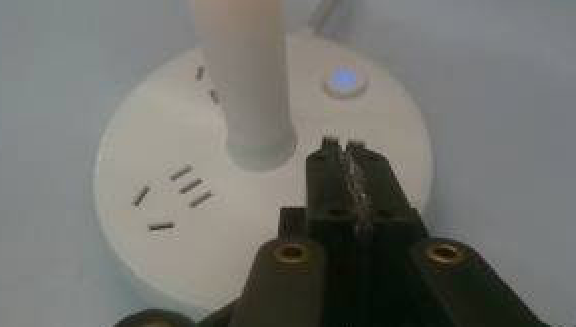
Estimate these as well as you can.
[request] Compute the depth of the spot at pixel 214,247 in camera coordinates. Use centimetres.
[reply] Approximately 13.0 centimeters
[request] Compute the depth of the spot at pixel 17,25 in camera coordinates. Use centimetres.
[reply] Approximately 24.0 centimeters
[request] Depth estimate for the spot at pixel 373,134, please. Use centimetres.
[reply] Approximately 15.1 centimeters
